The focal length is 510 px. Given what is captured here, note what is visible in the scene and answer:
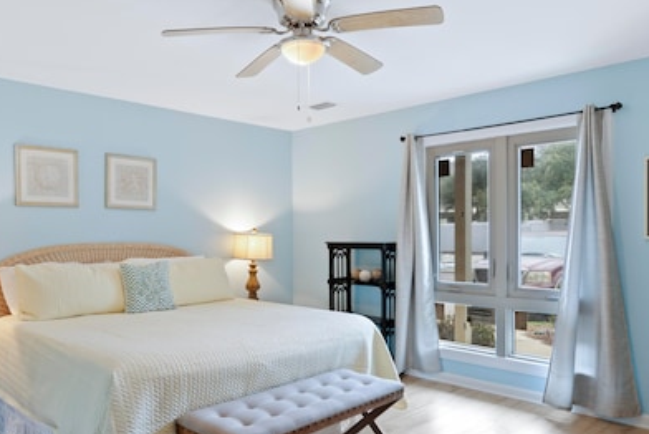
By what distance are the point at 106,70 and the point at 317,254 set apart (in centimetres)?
268

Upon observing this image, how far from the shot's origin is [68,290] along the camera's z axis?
3395 mm

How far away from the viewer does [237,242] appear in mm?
4908

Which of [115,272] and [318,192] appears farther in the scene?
[318,192]

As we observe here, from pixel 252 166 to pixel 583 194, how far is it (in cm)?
303

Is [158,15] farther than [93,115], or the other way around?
[93,115]

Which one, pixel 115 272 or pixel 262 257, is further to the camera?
pixel 262 257

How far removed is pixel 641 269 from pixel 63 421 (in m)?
3.50

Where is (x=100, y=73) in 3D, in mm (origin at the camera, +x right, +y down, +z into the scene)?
(-1571, -996, 3590)

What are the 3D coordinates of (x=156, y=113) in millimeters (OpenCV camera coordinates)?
(-1483, -904, 4521)

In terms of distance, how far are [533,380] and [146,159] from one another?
359 cm

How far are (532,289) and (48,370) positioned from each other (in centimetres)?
331

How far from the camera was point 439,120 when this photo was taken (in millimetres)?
4434

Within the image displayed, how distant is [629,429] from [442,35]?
8.95 ft

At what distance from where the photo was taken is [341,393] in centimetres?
253

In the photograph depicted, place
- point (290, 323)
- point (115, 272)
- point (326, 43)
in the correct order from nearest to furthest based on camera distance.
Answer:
point (326, 43) < point (290, 323) < point (115, 272)

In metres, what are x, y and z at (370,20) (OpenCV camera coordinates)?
(0.18, -0.80, 2.17)

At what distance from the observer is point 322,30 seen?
8.18 ft

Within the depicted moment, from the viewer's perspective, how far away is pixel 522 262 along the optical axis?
4.03 meters

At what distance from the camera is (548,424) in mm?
3385

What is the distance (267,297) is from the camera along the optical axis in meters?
5.28

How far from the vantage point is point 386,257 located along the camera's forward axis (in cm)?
463

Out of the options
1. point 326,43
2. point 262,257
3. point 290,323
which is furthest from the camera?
point 262,257
